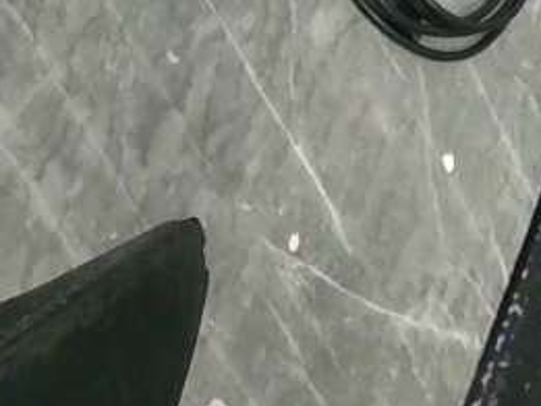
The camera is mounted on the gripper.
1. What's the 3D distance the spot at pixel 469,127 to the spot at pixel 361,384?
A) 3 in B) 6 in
B
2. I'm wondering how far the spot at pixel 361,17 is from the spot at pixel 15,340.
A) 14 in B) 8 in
A
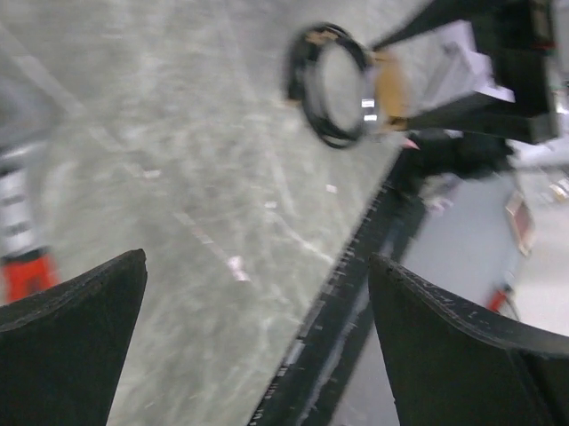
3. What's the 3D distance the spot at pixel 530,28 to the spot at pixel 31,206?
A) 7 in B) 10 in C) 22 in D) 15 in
D
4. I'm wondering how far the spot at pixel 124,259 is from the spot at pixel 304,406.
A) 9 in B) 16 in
B
